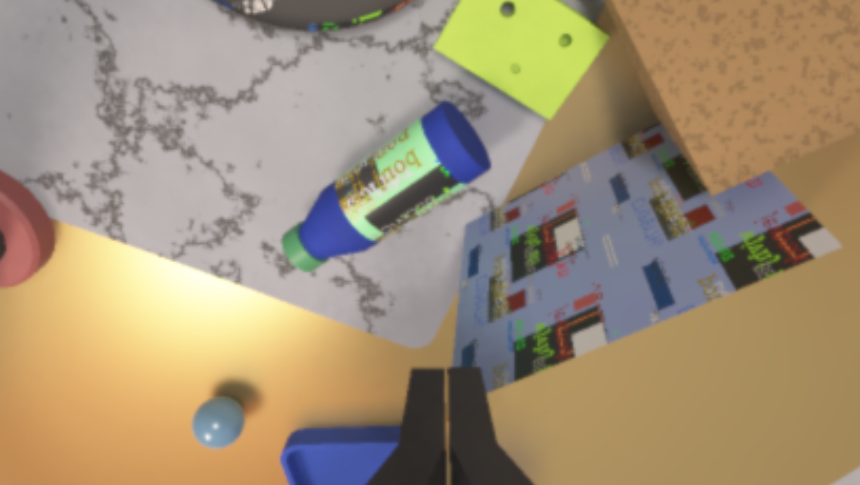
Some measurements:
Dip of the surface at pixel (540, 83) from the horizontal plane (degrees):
0
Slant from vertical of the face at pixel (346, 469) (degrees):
90
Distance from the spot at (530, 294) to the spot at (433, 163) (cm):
9
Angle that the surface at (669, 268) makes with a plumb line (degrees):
0
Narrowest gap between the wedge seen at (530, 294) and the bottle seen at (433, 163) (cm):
3
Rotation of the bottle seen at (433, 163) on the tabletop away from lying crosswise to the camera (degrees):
38
